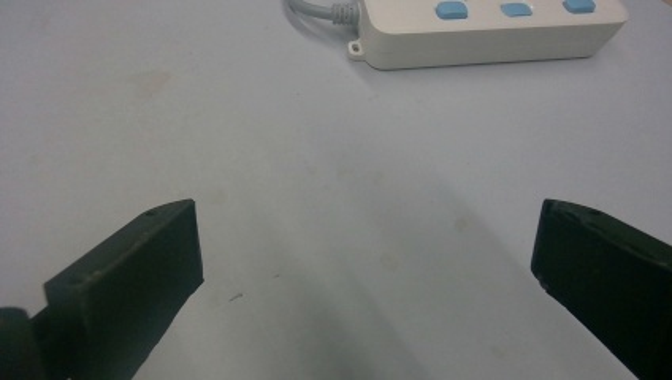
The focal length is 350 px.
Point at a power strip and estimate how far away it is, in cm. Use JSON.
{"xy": [419, 34], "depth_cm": 19.4}
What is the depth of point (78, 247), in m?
0.155
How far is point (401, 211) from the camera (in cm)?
17.3
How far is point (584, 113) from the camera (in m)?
0.211
